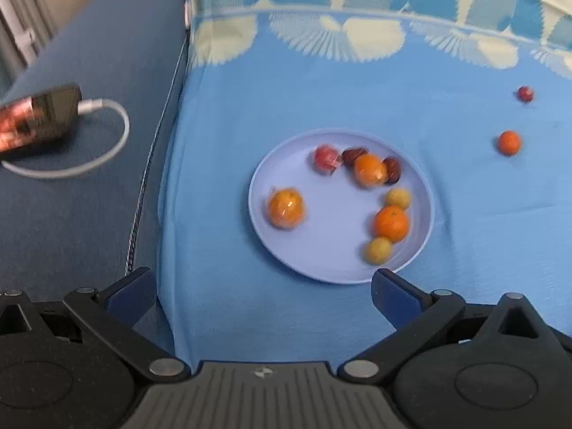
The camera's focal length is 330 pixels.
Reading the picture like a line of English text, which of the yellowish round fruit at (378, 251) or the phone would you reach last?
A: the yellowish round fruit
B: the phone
A

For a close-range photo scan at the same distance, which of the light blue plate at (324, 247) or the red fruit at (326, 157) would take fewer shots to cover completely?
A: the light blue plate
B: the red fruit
B

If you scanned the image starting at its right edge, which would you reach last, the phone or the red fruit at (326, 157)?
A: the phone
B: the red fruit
A

